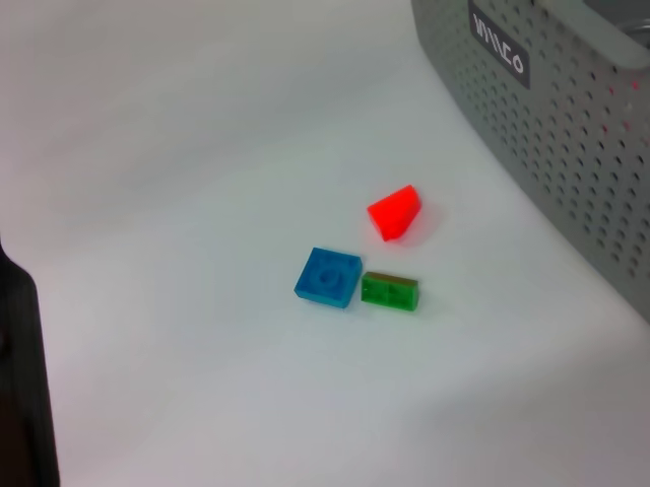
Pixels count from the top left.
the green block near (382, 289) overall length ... 0.03m.
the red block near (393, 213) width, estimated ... 0.03m.
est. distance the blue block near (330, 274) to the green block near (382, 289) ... 0.03m.
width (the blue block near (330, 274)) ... 0.03m.
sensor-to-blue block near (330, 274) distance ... 0.37m.
